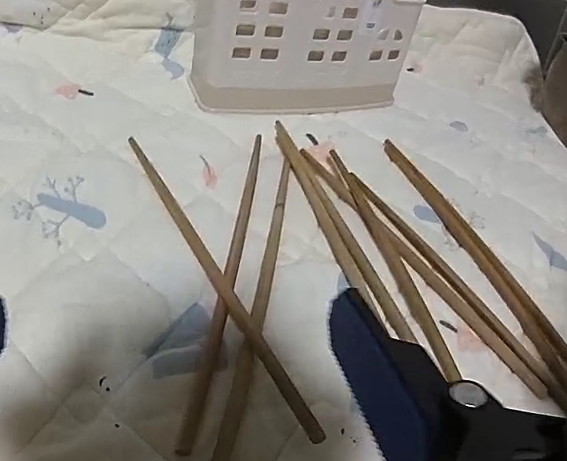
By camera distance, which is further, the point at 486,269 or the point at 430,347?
the point at 486,269

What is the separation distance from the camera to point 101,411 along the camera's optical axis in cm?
19.8

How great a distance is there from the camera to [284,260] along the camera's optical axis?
0.29m

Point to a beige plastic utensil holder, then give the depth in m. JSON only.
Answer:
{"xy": [309, 23], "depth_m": 0.343}

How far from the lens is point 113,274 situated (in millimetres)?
251

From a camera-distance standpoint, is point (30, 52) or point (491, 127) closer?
point (30, 52)

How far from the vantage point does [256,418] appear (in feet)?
0.71

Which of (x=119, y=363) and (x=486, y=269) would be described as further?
(x=486, y=269)

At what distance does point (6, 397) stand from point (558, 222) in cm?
42.0

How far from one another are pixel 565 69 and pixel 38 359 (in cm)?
55.0

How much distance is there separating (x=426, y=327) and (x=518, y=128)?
12.38 inches

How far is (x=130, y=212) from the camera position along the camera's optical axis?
0.28m

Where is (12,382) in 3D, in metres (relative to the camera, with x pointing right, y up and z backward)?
(-0.120, -0.076, -0.193)

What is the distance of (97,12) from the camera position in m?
0.38

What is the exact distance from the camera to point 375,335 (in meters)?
0.10

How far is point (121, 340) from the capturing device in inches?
8.90

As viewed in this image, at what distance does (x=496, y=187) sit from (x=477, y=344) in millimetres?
169

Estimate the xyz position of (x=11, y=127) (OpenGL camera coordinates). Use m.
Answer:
(-0.196, 0.073, -0.306)

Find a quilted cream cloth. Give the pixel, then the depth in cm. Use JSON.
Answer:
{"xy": [22, 145], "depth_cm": 29.7}
